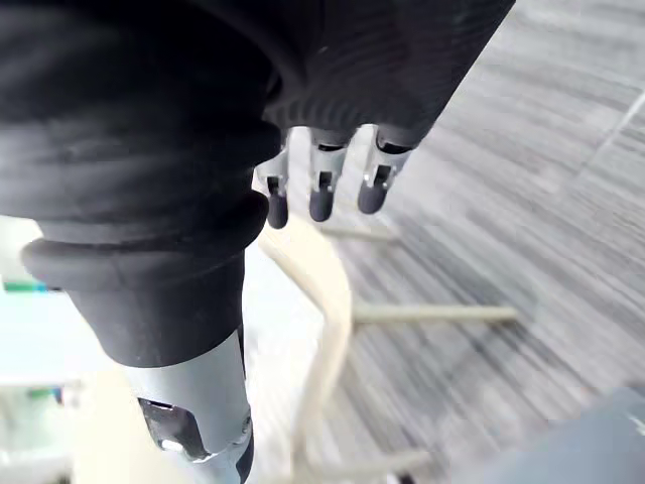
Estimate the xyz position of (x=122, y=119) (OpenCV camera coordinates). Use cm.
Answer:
(-2.9, -2.1, 4.6)

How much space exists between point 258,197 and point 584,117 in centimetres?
88.6

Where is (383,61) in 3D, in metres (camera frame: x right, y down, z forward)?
(0.016, -0.045, 0.071)

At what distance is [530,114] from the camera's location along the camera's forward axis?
0.73 meters

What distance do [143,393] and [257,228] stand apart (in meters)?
0.06

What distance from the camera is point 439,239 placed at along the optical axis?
858 mm

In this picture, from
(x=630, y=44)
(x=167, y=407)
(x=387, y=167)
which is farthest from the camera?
(x=630, y=44)

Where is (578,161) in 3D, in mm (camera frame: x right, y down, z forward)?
(577, -201, 655)

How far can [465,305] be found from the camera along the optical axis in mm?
788

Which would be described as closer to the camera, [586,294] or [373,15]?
[373,15]

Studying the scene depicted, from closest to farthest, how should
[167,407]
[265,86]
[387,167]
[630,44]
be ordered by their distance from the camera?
1. [265,86]
2. [167,407]
3. [387,167]
4. [630,44]

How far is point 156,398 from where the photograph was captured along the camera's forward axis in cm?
8.5

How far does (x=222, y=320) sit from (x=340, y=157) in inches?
3.76

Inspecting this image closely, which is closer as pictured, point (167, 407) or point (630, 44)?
point (167, 407)

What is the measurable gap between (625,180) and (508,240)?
235 mm

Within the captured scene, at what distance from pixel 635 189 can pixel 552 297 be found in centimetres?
26.0

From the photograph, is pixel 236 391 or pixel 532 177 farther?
pixel 532 177

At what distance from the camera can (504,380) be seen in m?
0.70

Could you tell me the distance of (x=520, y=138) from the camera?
73.7 cm

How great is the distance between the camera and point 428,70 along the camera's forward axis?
0.08m

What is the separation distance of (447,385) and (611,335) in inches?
14.33

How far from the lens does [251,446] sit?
0.12 meters

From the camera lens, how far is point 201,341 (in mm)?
79
